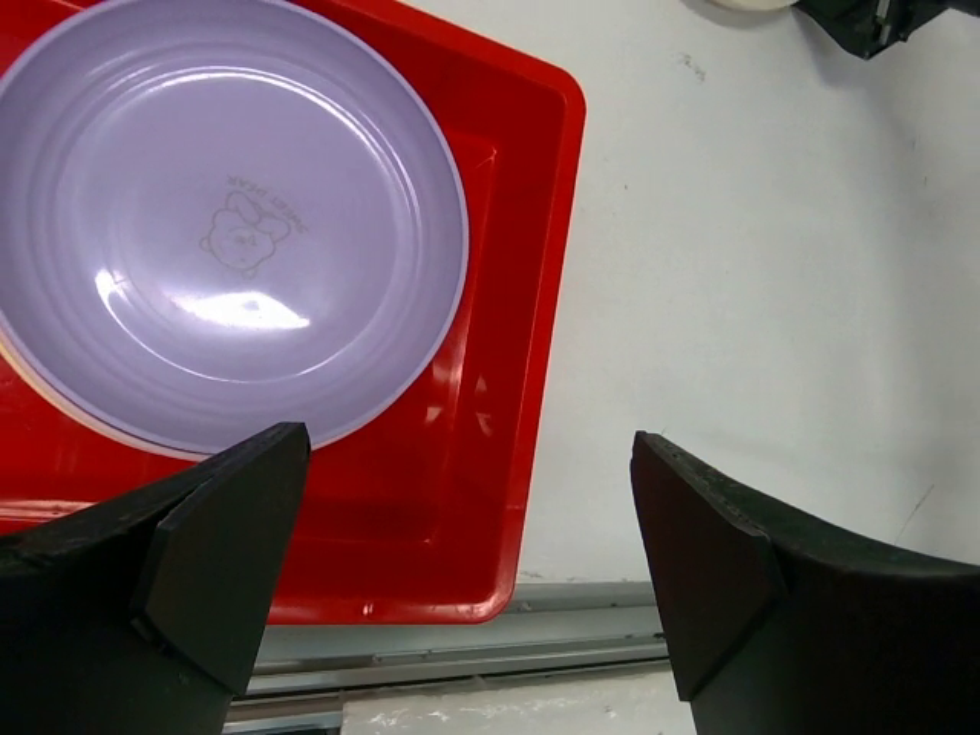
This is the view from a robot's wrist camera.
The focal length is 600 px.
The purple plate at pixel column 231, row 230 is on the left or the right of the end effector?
left
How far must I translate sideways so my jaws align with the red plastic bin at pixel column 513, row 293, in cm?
right by 2 cm
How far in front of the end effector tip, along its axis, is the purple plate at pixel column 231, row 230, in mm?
approx. 142 mm
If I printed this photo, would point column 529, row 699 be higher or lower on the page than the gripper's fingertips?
lower
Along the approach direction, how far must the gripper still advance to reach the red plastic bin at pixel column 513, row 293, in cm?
approx. 16 cm
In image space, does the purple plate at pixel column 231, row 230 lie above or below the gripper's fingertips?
above
